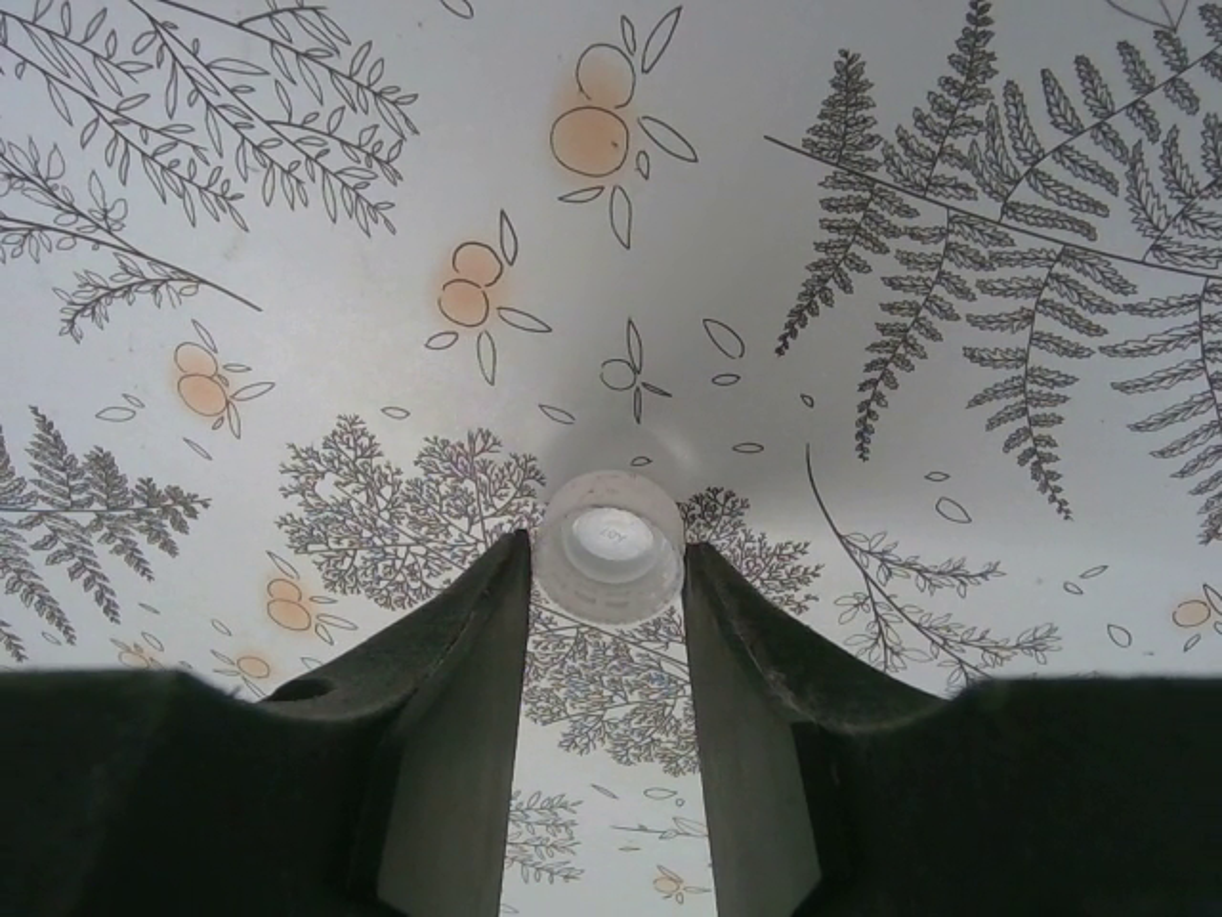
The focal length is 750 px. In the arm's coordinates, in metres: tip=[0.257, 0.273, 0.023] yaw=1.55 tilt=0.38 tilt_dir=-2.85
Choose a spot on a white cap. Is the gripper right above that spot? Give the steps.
White cap: pixel (608, 545)
Where the gripper would land: (605, 552)
Error right in the picture ≈ 0.000 m
Error up in the picture ≈ 0.003 m
Picture right, in the arm's axes = (cos(yaw), sin(yaw)) = (cos(1.55), sin(1.55)) = (0.021, 1.000)
Picture up, in the arm's axes = (-sin(yaw), cos(yaw)) = (-1.000, 0.021)
Move = error right × picture right + error up × picture up = 0.000 × (0.021, 1.000) + 0.003 × (-1.000, 0.021) = (-0.003, 0.000) m
New position = tip + move = (0.257, 0.273) + (-0.003, 0.000) = (0.254, 0.273) m
Length of the move = √((-0.003)² + 0.000²) = 0.003 m
Lined up (within 0.02 m)? 0.003 < 0.02, so yes
